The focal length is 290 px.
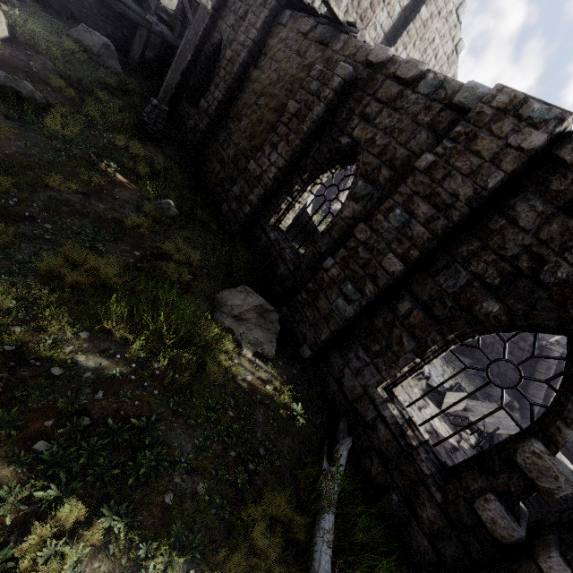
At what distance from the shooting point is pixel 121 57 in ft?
45.3

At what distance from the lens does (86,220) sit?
6.34m

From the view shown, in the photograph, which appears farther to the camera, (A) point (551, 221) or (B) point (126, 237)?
(B) point (126, 237)

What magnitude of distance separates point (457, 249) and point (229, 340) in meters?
4.39

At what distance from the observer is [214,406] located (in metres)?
4.34

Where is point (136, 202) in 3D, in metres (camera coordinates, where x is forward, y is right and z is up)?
(8.09, -4.24, 2.36)

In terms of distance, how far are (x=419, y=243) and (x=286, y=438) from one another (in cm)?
408

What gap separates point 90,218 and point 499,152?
809 centimetres

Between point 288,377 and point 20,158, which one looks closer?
point 288,377

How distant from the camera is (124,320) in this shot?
13.5 feet

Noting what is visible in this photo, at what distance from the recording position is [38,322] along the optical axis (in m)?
3.79

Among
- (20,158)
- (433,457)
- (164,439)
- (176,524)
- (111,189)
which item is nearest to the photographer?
(176,524)

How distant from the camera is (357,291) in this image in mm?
5766

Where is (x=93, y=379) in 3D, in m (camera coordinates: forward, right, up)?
(3.66, -2.46, -1.18)

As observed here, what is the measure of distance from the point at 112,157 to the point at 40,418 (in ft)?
27.0

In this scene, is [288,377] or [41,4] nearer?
[288,377]

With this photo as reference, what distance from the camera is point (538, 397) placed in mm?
14055

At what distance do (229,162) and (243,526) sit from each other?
10248 millimetres

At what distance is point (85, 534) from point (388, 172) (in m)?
7.06

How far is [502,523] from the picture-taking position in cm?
400

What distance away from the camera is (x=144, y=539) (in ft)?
9.26

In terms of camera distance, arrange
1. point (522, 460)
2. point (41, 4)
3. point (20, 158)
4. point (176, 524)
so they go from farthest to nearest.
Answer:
1. point (41, 4)
2. point (20, 158)
3. point (522, 460)
4. point (176, 524)

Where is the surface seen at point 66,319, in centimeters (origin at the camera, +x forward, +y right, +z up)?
(408, -313, -47)
